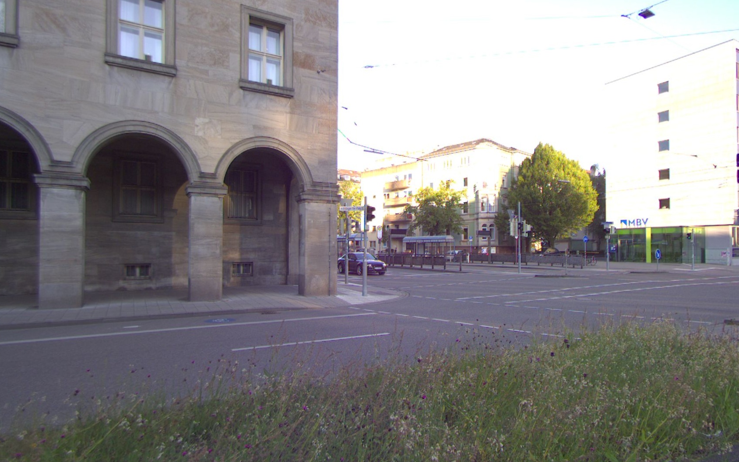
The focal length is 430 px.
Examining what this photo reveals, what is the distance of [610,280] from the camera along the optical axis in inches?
754

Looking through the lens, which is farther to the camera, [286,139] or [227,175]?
[227,175]

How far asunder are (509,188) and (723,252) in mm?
24614

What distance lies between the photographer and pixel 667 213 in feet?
162

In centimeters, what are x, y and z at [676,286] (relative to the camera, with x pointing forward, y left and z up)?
(1636, -1187, -208)

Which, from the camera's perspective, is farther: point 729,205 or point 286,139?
point 729,205

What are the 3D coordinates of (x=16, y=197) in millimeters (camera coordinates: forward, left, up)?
(14131, 11319, 1017)

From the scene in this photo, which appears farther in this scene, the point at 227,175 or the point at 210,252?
the point at 227,175

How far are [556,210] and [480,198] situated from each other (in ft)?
43.8

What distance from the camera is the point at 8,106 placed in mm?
11126

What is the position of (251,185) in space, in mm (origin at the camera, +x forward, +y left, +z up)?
(17647, 4775, 1750)

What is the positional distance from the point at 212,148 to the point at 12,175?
21.6 ft

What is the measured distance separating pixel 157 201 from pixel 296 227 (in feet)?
17.0

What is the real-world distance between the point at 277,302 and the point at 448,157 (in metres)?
62.3

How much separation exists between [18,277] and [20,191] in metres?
2.68

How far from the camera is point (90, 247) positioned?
1481cm

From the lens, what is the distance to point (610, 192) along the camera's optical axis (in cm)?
5548

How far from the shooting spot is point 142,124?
12509 mm

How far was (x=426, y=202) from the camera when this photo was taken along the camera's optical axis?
61853 mm

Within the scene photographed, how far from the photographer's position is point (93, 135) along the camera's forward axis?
11940 millimetres

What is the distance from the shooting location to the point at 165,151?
16.0 meters

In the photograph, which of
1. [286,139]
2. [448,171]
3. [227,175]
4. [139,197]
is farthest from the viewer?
[448,171]

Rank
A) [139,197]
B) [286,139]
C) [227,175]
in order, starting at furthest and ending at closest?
[227,175]
[139,197]
[286,139]
